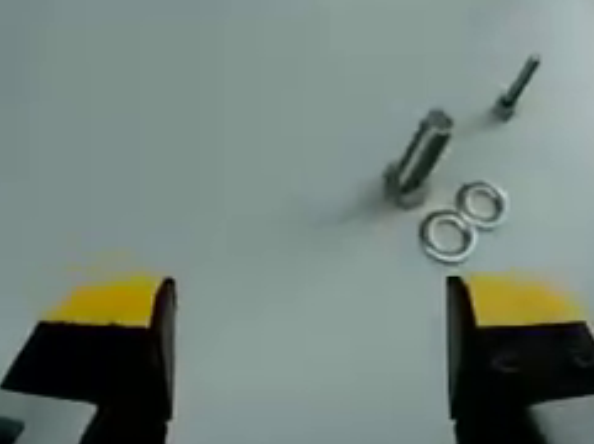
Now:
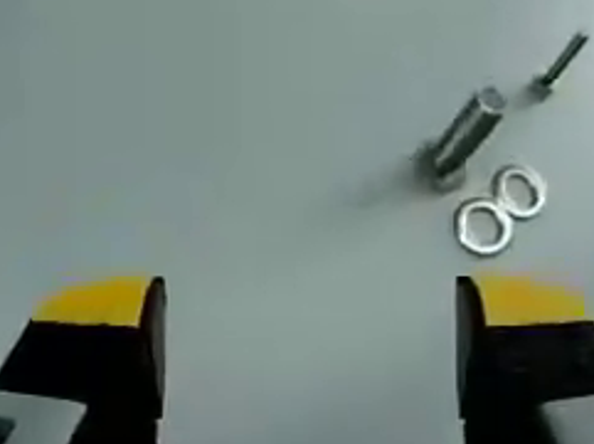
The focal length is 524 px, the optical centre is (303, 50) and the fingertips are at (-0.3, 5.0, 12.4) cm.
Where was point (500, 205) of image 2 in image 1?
[464, 218]
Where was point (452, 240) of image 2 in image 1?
[419, 251]
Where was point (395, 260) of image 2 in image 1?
[367, 269]
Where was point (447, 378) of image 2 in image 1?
[437, 379]
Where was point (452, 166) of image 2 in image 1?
[414, 184]
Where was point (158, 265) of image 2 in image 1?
[158, 275]
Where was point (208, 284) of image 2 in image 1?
[204, 297]
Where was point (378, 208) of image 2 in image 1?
[351, 225]
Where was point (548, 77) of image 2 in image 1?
[508, 99]
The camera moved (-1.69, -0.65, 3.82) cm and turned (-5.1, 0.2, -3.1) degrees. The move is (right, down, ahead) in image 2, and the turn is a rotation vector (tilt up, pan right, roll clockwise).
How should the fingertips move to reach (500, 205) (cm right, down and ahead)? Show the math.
In image 1: (464, 218)
Lens distortion: too large to triangulate
Depth by eye ≈ 27.4 cm
Right of the camera ≈ 11.2 cm
Down from the camera ≈ 8.8 cm
Offset = (right, down, depth) - fingertips = (11.2, 8.8, 27.4) - (-0.3, 5.0, 12.4) = (11.5, 3.8, 15.0) cm
If I closed now, would that point be between the fingertips? no
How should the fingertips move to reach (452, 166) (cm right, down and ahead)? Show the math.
In image 1: (414, 184)
Lens distortion: small
With the camera's turn undone = (414, 184) rotated by (5.1, -0.2, 3.1) degrees = (404, 141)
Parallax in x = 404 - 452 = -48 px
Pixels from centre = 404 - 303 = 101 px
Depth = (focal length * move right - pixels from centre * move ahead) / parallax = (524 * (-1.69) - 101 * 3.82) / (-48) = (-885.56 - 385.82) / (-48) = -1271.38 / (-48) = 26.5 cm
Right of the camera ≈ 7.9 cm
Down from the camera ≈ 6.1 cm
Offset = (right, down, depth) - fingertips = (7.9, 6.1, 26.5) - (-0.3, 5.0, 12.4) = (8.2, 1.1, 14.1) cm
If I closed now, would that point be between the fingertips? no
